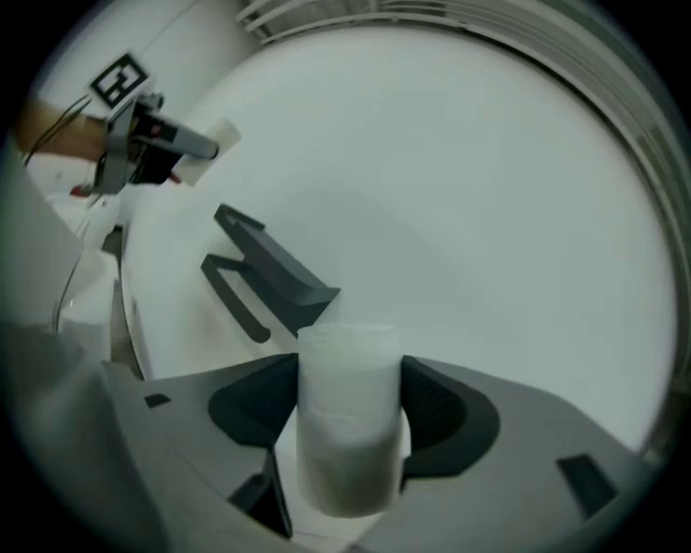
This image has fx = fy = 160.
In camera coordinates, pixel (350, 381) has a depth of 0.071 meters.
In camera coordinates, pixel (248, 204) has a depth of 0.271 meters.
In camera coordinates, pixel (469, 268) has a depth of 0.183 meters.
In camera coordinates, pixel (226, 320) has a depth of 0.261 meters.
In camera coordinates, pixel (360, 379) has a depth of 0.072 meters.
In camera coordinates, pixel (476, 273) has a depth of 0.181 meters.
